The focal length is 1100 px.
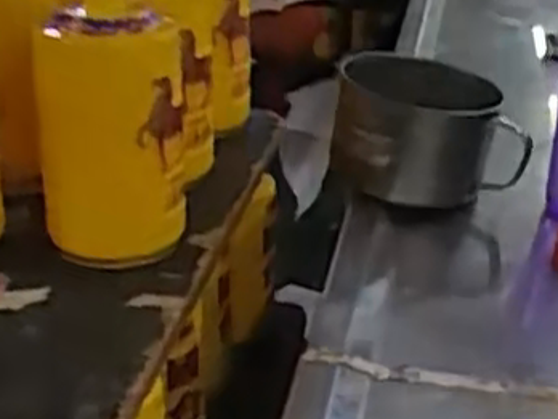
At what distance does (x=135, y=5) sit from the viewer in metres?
0.69

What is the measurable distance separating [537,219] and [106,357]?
36.0cm

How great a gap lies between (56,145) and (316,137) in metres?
1.22

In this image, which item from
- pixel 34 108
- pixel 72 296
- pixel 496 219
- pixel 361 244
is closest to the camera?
pixel 72 296

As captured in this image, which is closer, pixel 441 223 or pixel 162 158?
pixel 162 158

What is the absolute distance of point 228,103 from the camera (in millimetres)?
911

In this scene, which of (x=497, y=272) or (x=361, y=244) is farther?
(x=361, y=244)

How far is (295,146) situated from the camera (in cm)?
201.9

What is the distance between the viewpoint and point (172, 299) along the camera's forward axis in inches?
27.13

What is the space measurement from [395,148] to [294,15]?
4.217 ft

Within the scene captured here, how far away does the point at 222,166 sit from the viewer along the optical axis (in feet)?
2.96

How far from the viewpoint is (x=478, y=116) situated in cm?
81.0

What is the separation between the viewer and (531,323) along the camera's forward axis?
0.83 metres

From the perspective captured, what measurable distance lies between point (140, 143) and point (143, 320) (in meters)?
0.12

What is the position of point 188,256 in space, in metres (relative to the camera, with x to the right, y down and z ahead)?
(-0.059, 0.031, 0.739)

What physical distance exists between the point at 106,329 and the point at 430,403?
19.5 centimetres

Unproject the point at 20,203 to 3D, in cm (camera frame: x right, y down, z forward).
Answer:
(-17.6, -0.4, 78.1)

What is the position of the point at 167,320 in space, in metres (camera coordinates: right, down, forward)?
(-0.067, 0.067, 0.682)

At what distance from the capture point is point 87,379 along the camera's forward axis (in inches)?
23.75

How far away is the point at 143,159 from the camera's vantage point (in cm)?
72.1

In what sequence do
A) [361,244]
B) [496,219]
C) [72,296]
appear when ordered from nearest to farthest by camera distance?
[72,296] < [496,219] < [361,244]

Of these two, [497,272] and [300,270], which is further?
[300,270]

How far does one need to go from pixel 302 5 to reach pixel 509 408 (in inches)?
59.75
